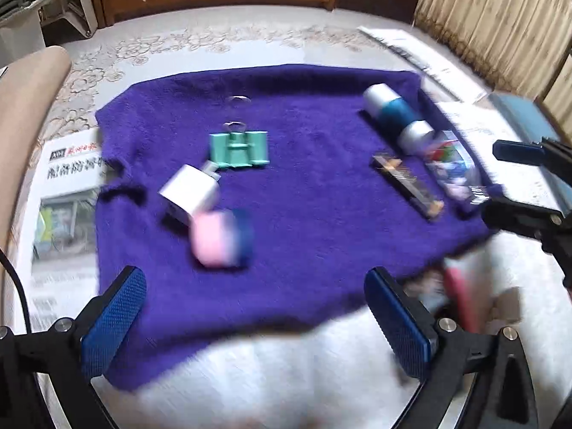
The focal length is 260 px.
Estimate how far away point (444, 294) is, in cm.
15.8
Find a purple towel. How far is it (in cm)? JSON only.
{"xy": [302, 221], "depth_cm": 18.3}
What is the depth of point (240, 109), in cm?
24.2
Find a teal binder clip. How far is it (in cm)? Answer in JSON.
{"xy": [240, 149], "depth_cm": 19.9}
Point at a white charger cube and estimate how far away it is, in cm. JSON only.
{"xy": [188, 191], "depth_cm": 15.9}
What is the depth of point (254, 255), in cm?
16.7
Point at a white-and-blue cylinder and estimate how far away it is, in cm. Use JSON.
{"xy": [395, 119], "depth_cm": 22.1}
